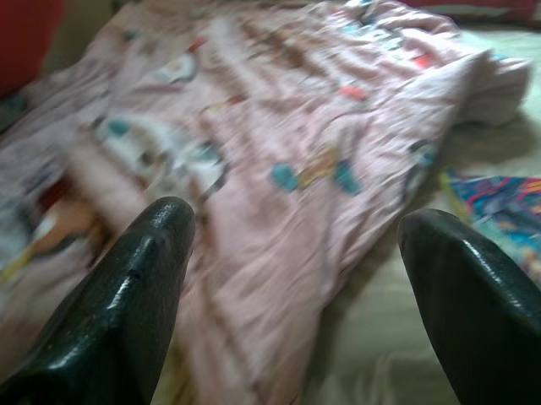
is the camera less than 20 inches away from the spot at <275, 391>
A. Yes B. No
A
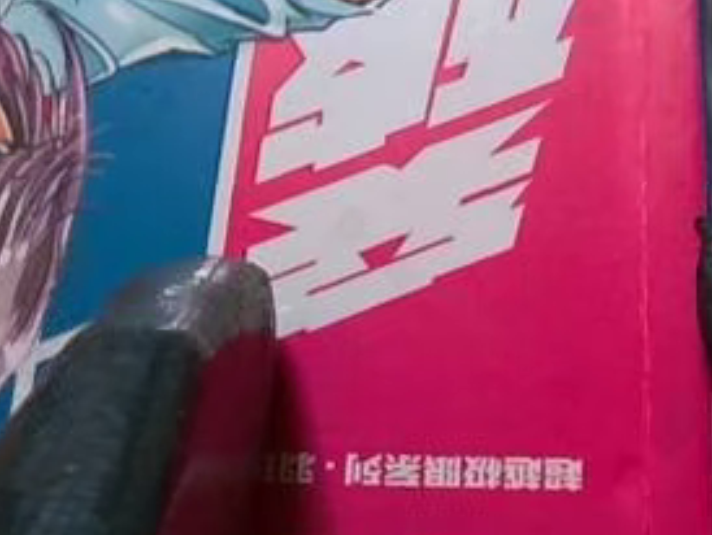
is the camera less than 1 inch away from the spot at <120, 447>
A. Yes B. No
B
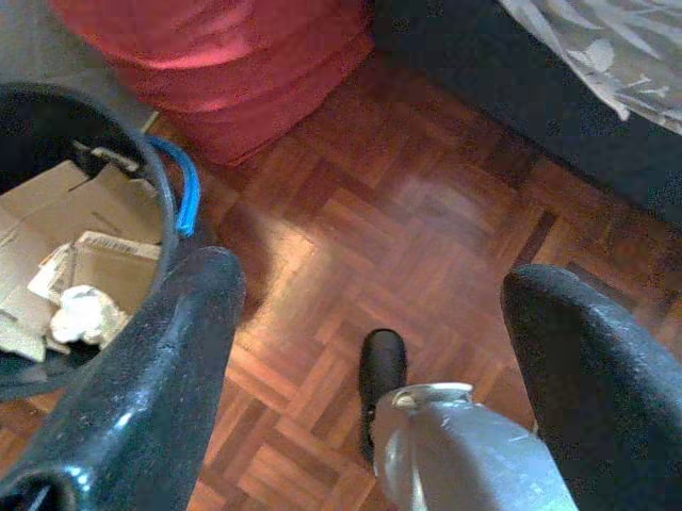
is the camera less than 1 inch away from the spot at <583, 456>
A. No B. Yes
A
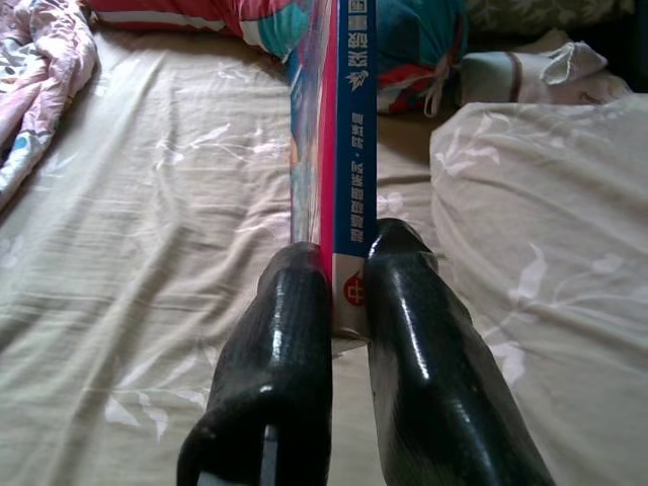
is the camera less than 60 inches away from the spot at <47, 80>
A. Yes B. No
A
